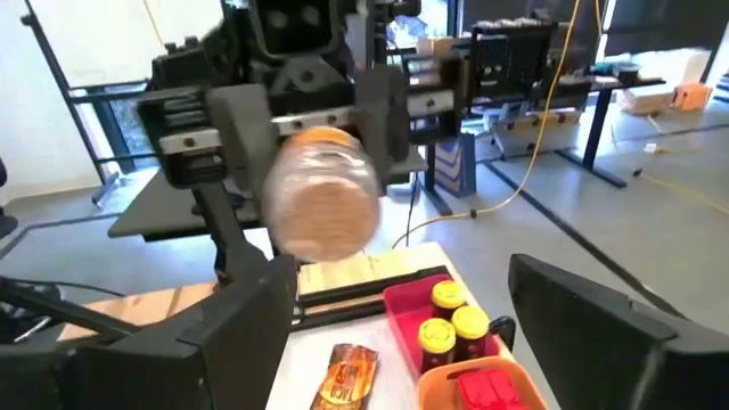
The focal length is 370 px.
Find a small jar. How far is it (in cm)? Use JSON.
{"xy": [436, 331], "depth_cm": 50.3}
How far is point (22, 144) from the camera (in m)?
3.05
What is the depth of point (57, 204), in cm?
321.2
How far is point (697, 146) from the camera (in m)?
3.41
